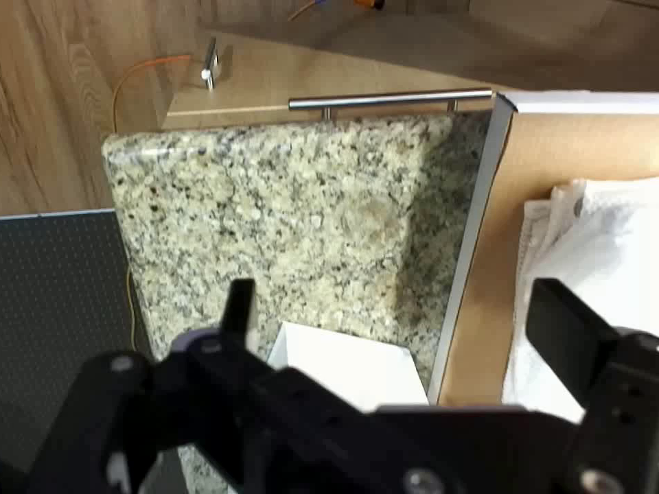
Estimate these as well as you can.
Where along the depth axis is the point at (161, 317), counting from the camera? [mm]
480 mm
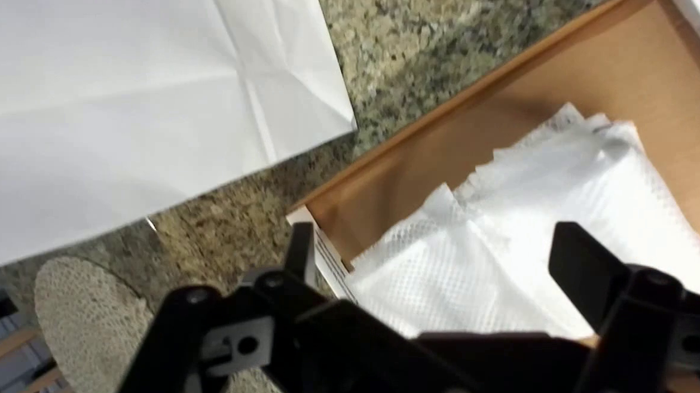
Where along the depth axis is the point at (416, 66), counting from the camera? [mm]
408 mm
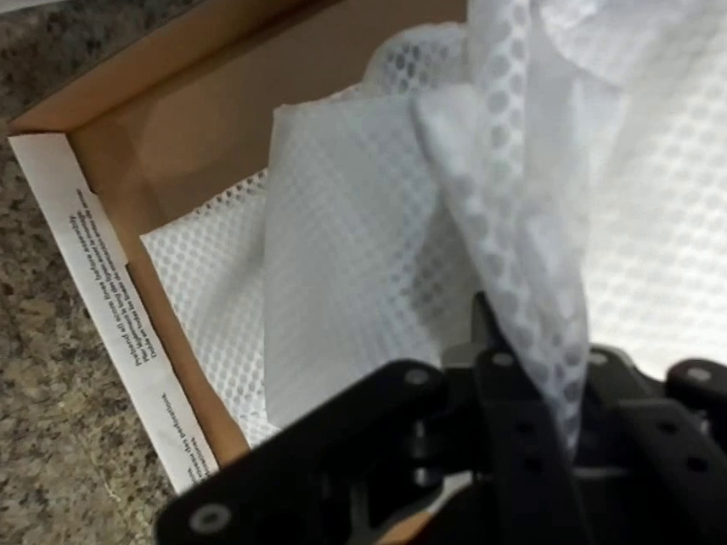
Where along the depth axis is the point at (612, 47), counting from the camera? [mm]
188 mm
